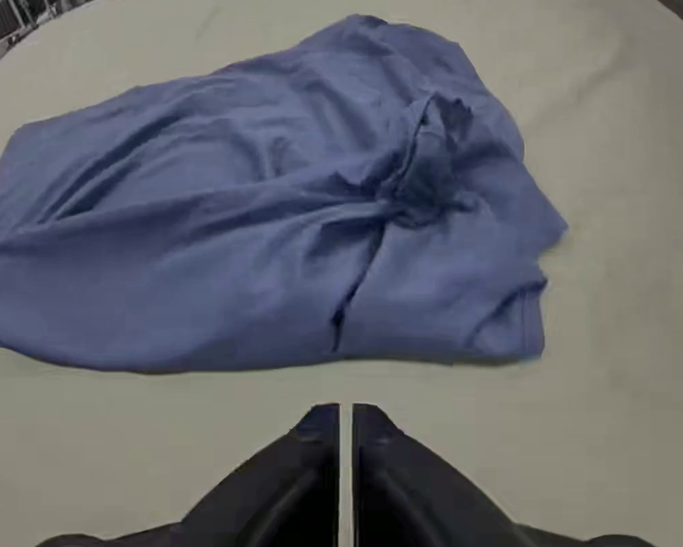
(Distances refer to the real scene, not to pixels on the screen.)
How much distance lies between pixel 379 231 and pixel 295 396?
0.119 m

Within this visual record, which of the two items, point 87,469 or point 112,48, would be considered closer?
point 87,469

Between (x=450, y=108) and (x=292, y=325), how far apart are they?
0.197 m

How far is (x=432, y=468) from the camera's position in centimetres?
8.4

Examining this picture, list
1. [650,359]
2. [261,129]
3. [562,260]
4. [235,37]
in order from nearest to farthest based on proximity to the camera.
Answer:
1. [650,359]
2. [562,260]
3. [261,129]
4. [235,37]

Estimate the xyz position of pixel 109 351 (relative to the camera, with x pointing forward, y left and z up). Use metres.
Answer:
(0.238, 0.162, -0.056)

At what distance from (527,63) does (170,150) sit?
0.407 m

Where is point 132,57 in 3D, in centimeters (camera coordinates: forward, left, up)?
(53.3, 35.9, 36.4)

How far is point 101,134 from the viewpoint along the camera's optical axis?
0.401 metres

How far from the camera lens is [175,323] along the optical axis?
0.800 feet

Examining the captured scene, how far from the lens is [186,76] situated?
44.8 cm

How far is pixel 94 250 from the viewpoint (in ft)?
0.961

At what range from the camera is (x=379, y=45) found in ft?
1.154

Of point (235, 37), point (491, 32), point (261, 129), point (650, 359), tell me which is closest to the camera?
point (650, 359)

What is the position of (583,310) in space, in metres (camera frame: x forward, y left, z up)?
(0.216, -0.153, -0.025)

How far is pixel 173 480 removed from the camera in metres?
0.193

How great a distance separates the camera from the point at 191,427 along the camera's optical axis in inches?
8.27

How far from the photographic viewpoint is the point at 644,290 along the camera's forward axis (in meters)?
0.215

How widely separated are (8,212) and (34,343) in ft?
0.745

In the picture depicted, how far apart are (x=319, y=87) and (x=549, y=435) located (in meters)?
0.350

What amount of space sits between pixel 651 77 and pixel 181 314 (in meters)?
0.584

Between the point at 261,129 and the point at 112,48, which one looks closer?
the point at 261,129

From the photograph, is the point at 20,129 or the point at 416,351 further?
the point at 20,129
